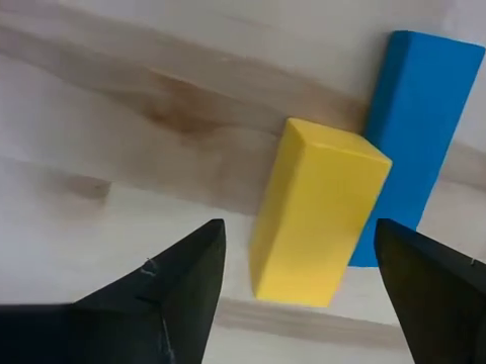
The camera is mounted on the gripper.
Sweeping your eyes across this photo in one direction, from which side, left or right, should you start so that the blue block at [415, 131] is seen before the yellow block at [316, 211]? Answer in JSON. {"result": "right"}
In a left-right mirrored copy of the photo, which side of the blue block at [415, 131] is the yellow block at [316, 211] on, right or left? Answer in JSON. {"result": "right"}
